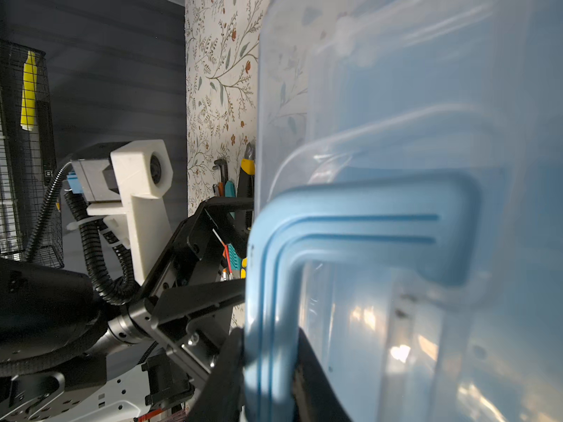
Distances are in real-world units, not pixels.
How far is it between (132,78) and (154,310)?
639mm

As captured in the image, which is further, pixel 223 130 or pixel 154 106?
pixel 154 106

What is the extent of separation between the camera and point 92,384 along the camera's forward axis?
0.19 m

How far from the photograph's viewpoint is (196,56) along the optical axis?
508mm

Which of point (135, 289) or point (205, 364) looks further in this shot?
point (135, 289)

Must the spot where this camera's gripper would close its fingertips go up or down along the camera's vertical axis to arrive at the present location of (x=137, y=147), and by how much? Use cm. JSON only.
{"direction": "up", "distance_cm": 8.5}

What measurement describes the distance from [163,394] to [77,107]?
0.58 metres

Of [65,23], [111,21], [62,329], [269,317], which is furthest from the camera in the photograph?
[111,21]

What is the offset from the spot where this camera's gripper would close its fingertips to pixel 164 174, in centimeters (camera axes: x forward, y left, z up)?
(6.7, 7.6, 7.2)

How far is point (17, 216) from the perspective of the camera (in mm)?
464

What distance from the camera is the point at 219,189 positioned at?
42.6cm

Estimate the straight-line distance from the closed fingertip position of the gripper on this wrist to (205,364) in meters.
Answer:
0.06

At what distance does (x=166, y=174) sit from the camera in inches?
6.47

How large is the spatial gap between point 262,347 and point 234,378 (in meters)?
0.01

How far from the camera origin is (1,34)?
1.370 ft

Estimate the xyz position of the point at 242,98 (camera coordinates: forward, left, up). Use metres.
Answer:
(0.356, 0.060, 0.162)

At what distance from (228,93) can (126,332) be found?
351mm

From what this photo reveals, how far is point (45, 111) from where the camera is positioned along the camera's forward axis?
0.38 meters

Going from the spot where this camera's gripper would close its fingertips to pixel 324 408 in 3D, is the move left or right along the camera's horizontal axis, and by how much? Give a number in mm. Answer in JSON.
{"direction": "right", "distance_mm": 18}

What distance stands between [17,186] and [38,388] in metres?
0.49

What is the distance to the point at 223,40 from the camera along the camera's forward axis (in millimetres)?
394

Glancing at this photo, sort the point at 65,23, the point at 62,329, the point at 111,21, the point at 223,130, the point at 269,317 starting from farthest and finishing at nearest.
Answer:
1. the point at 111,21
2. the point at 65,23
3. the point at 223,130
4. the point at 62,329
5. the point at 269,317

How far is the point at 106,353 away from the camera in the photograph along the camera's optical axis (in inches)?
7.39

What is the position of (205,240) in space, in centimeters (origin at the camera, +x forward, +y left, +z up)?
(20.2, 6.7, -2.4)

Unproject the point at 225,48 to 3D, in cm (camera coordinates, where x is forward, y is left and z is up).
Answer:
(39.0, 9.6, 25.9)

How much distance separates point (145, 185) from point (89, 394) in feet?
0.63

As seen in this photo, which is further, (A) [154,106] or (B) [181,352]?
(A) [154,106]
